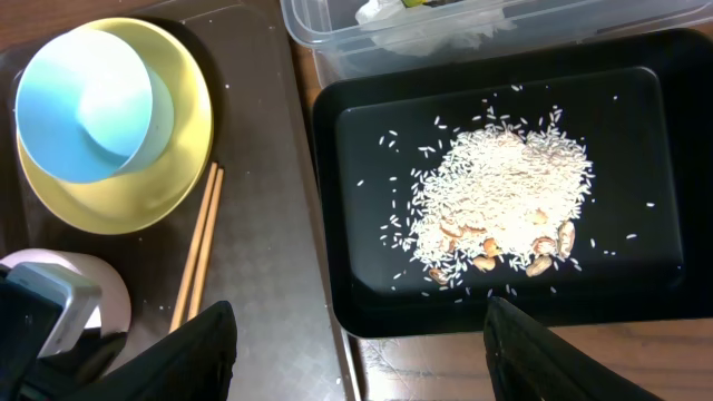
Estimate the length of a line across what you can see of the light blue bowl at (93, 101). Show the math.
True span ≈ 11.7 cm
Edge pixels: (36, 55), (142, 169)
Span in the image = √((142 - 36)² + (169 - 55)²) = 156 px
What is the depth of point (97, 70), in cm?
31.6
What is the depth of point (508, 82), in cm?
27.9
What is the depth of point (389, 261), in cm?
29.3
